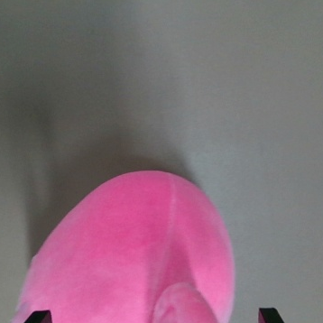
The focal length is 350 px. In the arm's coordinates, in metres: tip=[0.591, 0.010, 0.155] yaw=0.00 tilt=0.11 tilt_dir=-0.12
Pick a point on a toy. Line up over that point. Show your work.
Toy: at (128, 278)
Where the gripper would land: (156, 315)
Offset right in the image: about -0.013 m
Offset up in the image: about 0.011 m
Image right, in the arm's axes = (cos(yaw), sin(yaw)) = (cos(0.00), sin(0.00)) = (1.000, 0.000)
Image up, in the arm's axes = (-sin(yaw), cos(yaw)) = (0.000, 1.000)
Move = offset right * image right + offset up * image up = -0.013 * (1.000, 0.000) + 0.011 * (0.000, 1.000) = (-0.013, 0.011) m
Goal = tip + move = (0.591, 0.010) + (-0.013, 0.011) = (0.578, 0.021) m
Distance to move = sqrt((-0.013)^2 + 0.011^2) = 0.017 m
Lined up before the move (within 0.02 m)? 0.017 < 0.02, so yes
